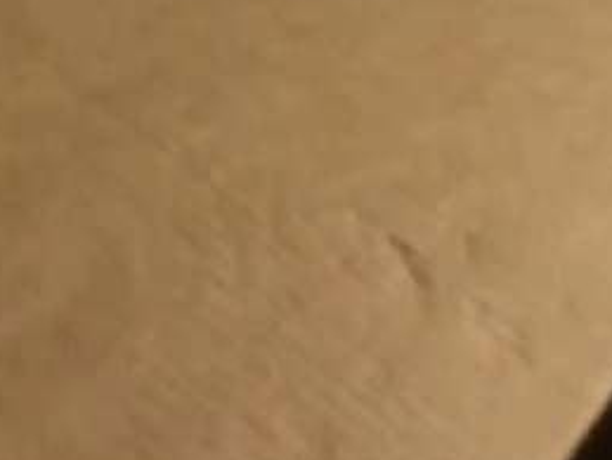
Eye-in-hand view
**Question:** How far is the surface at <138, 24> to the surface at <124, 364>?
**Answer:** about 0.077 m

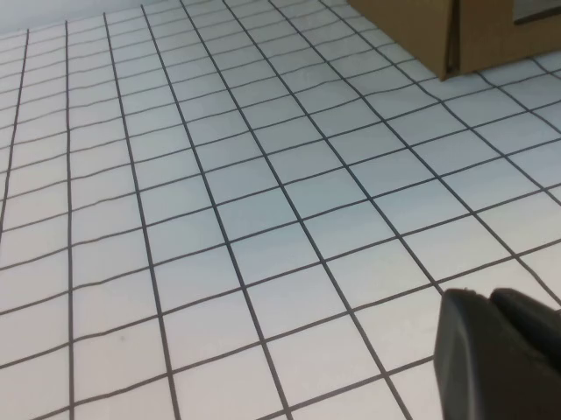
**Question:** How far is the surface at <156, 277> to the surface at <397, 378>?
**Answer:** about 0.154 m

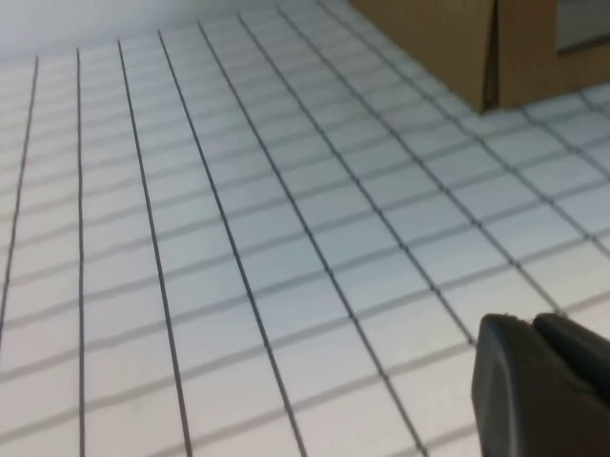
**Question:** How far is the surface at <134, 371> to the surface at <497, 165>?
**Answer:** about 0.269 m

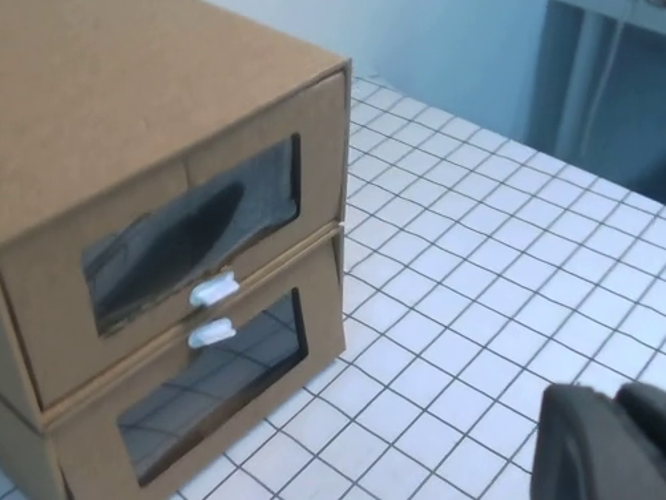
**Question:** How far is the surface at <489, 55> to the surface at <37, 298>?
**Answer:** about 1.022 m

